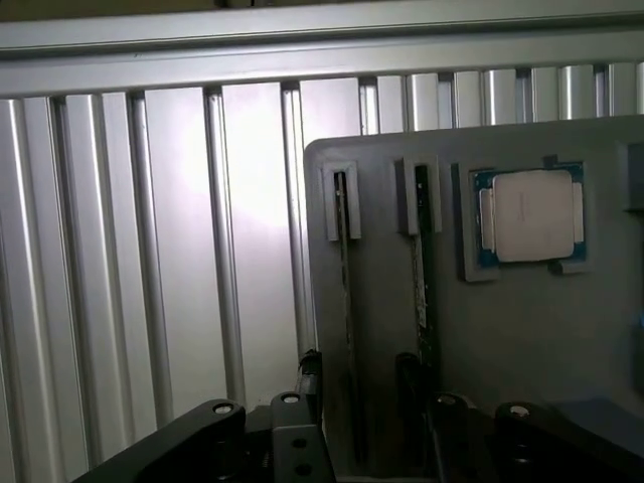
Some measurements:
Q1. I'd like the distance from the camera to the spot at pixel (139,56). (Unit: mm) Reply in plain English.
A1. Measured from the camera, the spot at pixel (139,56) is 201mm away.

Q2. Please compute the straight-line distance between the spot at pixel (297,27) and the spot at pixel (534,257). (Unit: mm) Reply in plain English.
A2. The distance from the spot at pixel (297,27) to the spot at pixel (534,257) is 162mm.

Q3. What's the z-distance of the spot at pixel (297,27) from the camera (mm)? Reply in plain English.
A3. From where the picture was taken, the spot at pixel (297,27) is about 199mm away.

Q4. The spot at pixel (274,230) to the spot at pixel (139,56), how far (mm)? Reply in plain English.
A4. The 3D distance between the spot at pixel (274,230) and the spot at pixel (139,56) comes to 113mm.

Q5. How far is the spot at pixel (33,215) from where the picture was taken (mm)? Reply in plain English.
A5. The camera is separated from the spot at pixel (33,215) by 205mm.

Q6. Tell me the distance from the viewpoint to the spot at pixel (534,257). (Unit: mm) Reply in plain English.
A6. The spot at pixel (534,257) is at a depth of 186mm.

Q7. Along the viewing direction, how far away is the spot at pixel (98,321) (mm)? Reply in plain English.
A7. The distance between the lens and the spot at pixel (98,321) is 209mm.

